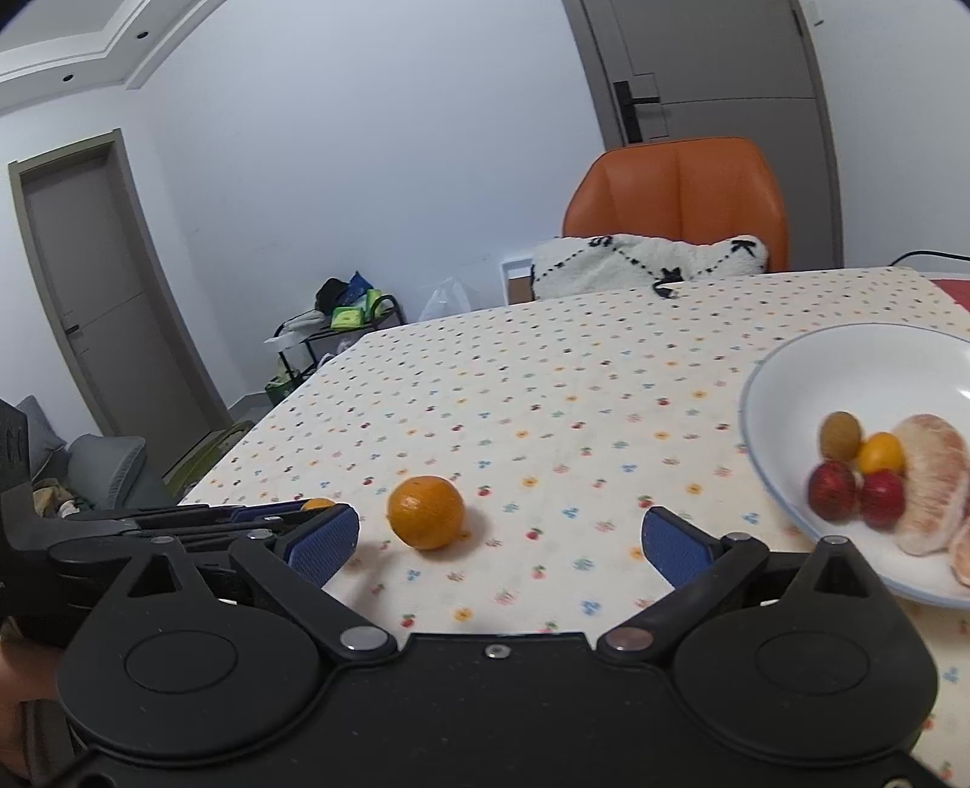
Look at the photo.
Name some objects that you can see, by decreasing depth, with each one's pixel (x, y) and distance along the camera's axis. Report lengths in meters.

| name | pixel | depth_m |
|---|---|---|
| black metal cart | [376, 318] | 1.788 |
| clear plastic bag | [449, 298] | 1.597 |
| gray door | [714, 68] | 1.103 |
| white black cloth | [562, 267] | 0.835 |
| orange leather chair | [704, 191] | 0.745 |
| orange fruit | [425, 513] | 0.205 |
| brown round fruit | [840, 434] | 0.165 |
| brown round fruit | [832, 487] | 0.144 |

